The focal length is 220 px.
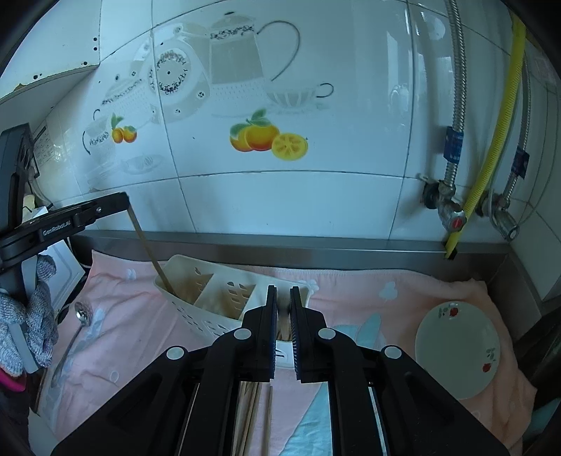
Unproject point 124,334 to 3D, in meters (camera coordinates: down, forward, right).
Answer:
(0.191, 0.315, -0.309)

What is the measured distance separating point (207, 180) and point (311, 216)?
164mm

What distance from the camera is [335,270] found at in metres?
0.334

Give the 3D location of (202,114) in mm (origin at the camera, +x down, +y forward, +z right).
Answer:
(-161, 235, -101)

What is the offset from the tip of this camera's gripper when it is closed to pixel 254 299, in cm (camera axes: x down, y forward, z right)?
(3.6, 12.2, -3.2)

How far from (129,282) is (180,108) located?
15.61 inches

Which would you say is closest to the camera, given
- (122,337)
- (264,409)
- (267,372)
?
(267,372)

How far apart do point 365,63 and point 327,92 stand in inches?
2.44

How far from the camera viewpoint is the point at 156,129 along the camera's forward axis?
0.251 meters

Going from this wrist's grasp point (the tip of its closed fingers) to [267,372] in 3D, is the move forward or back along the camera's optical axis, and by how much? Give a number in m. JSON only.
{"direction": "back", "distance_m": 0.068}

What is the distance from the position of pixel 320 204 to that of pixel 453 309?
31.5cm

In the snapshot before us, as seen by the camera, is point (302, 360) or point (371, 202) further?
point (371, 202)

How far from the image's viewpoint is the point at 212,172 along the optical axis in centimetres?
29.0

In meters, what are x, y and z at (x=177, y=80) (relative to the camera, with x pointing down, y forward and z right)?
(-0.208, 0.202, -0.134)

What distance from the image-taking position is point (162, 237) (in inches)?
14.59

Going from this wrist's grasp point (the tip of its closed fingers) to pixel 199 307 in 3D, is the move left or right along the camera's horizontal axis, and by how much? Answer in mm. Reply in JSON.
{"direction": "left", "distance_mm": 90}

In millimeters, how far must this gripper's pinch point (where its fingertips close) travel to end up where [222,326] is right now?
134

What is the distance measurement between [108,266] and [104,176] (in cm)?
24.7

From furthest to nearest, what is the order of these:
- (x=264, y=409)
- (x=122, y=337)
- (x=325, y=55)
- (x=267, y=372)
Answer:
(x=122, y=337), (x=264, y=409), (x=325, y=55), (x=267, y=372)

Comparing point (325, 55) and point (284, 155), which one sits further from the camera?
point (284, 155)

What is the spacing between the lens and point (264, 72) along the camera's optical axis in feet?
0.637

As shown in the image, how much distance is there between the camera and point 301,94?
0.209 m

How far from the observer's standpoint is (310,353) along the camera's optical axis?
0.225 feet

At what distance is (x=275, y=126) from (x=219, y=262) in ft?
0.798

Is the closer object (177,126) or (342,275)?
(177,126)

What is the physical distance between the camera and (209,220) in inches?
13.65

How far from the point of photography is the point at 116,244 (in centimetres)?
40.0
